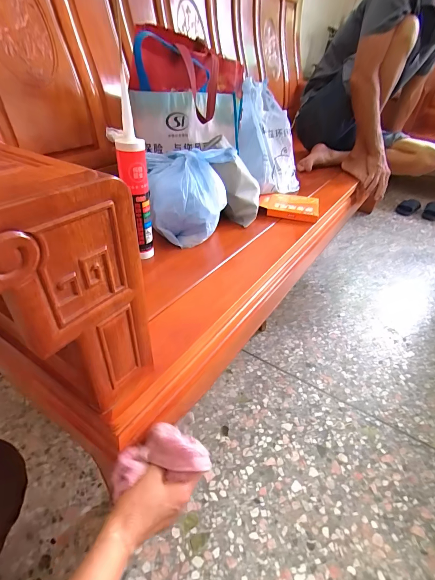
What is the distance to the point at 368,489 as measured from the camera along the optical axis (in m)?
0.673

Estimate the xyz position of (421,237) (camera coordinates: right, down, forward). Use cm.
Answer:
(127.4, -32.6, 190.9)

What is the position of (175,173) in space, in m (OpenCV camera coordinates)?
(-0.093, -0.255, 0.670)

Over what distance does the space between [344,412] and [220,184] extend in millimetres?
668

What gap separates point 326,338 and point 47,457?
85.2 centimetres

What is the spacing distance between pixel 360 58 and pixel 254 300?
3.806ft

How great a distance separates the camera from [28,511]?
59.2 centimetres

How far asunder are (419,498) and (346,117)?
136.9 centimetres

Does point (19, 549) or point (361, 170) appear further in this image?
point (361, 170)

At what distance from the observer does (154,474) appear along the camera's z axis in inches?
14.70

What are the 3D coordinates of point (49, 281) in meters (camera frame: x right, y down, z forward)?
(-0.126, -0.007, 0.231)

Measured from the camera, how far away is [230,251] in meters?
0.676

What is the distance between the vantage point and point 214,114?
0.812 m

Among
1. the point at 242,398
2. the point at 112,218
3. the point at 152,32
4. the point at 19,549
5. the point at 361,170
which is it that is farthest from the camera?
the point at 361,170

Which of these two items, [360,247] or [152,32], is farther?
[360,247]

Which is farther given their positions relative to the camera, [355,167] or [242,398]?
[355,167]

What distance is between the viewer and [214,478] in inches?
26.04

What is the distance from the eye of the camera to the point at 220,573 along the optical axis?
540 millimetres

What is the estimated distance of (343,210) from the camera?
43.89 inches

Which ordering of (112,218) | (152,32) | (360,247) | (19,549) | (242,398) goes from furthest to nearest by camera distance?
(360,247) → (242,398) → (152,32) → (19,549) → (112,218)

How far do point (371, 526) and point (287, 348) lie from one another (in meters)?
0.477

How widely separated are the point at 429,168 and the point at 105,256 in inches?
60.10

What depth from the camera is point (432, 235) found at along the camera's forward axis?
1.953 meters
